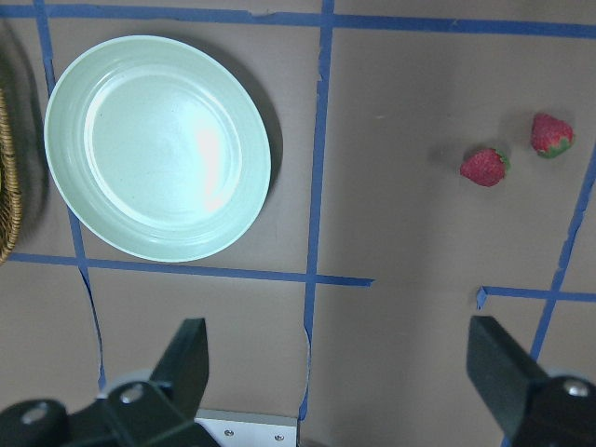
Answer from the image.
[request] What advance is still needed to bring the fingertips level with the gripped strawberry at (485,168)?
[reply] 20.9 cm
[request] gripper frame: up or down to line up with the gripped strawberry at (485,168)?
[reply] up
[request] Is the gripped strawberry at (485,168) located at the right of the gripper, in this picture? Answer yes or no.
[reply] yes
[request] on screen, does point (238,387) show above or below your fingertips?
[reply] below
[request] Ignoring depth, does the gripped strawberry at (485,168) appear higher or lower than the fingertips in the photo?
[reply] higher
